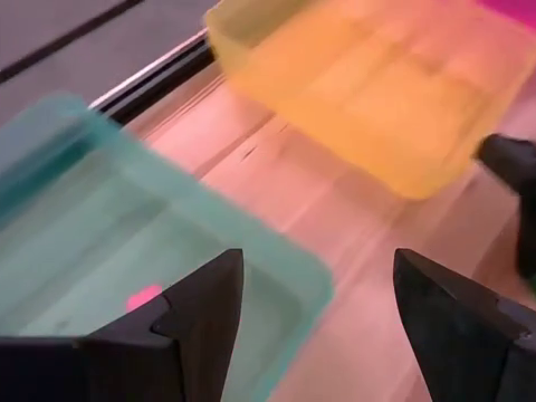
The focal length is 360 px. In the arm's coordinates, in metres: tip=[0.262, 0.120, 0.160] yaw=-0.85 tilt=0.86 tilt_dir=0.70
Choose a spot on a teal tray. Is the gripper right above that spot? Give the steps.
Teal tray: pixel (97, 223)
Going straight down, the gripper lands at: (299, 348)
Offset right in the picture ≈ -0.166 m
Offset up in the picture ≈ 0.096 m
Picture right, in the arm's axes = (cos(yaw), sin(yaw)) = (cos(-0.85), sin(-0.85)) = (0.660, -0.751)
Picture up, in the arm's axes = (-sin(yaw), cos(yaw)) = (0.751, 0.660)
Move = offset right × picture right + offset up × picture up = -0.166 × (0.660, -0.751) + 0.096 × (0.751, 0.660) = (-0.037, 0.188) m
New position = tip + move = (0.262, 0.120) + (-0.037, 0.188) = (0.225, 0.308) m
Distance to move = √((-0.037)² + 0.188²) = 0.192 m
Lined up (within 0.02 m)? 0.192 ≥ 0.02, so no
